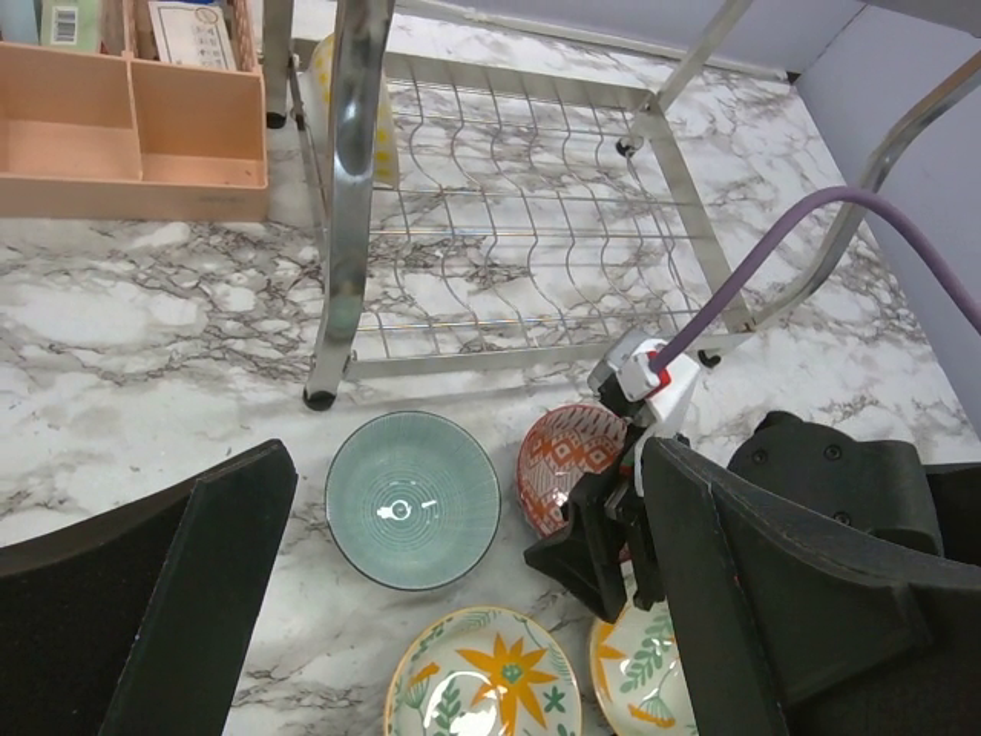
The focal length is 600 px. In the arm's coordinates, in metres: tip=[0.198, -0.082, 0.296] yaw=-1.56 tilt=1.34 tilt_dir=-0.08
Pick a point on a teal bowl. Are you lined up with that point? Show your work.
Teal bowl: at (414, 494)
Where the gripper would land if lowered straight down: (322, 585)
Offset right in the picture ≈ 0.056 m
Offset up in the picture ≈ 0.062 m
Picture right, in the arm's axes = (cos(yaw), sin(yaw)) = (cos(-1.56), sin(-1.56)) = (0.011, -1.000)
Picture up, in the arm's axes = (-sin(yaw), cos(yaw)) = (1.000, 0.011)
Move = offset right × picture right + offset up × picture up = 0.056 × (0.011, -1.000) + 0.062 × (1.000, 0.011) = (0.063, -0.055) m
Target = tip + move = (0.198, -0.082) + (0.063, -0.055) = (0.261, -0.137) m
Distance to move = √(0.063² + (-0.055)²) = 0.084 m
Lined up (within 0.02 m)? 0.084 ≥ 0.02, so no
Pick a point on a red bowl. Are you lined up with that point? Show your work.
Red bowl: at (574, 440)
Where the gripper would land if lowered straight down: (322, 585)
Offset right in the picture ≈ 0.179 m
Offset up in the picture ≈ 0.113 m
Picture right, in the arm's axes = (cos(yaw), sin(yaw)) = (cos(-1.56), sin(-1.56)) = (0.011, -1.000)
Picture up, in the arm's axes = (-sin(yaw), cos(yaw)) = (1.000, 0.011)
Move = offset right × picture right + offset up × picture up = 0.179 × (0.011, -1.000) + 0.113 × (1.000, 0.011) = (0.115, -0.178) m
Target = tip + move = (0.198, -0.082) + (0.115, -0.178) = (0.313, -0.260) m
Distance to move = √(0.115² + (-0.178)²) = 0.212 m
Lined up (within 0.02 m)? 0.212 ≥ 0.02, so no
